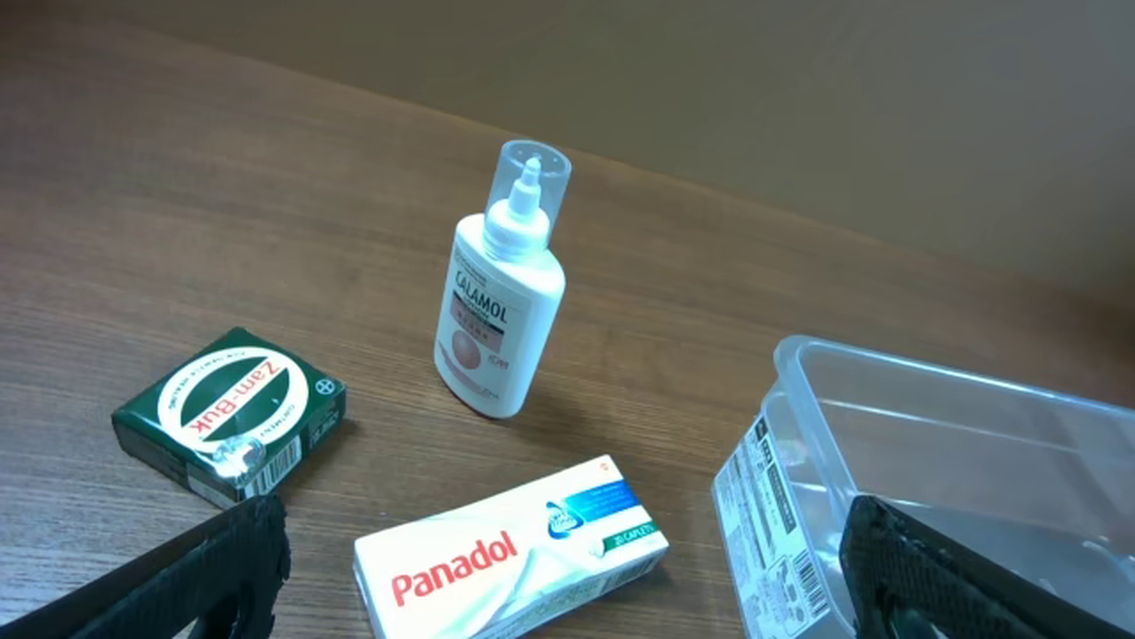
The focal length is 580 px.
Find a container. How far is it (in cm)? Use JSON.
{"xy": [999, 458], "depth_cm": 29.8}
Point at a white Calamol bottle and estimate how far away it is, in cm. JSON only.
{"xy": [506, 283], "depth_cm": 25.0}
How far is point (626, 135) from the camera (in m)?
0.597
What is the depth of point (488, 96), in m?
0.573
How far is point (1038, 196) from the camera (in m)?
0.633
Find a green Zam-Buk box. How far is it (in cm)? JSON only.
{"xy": [226, 425], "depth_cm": 23.0}
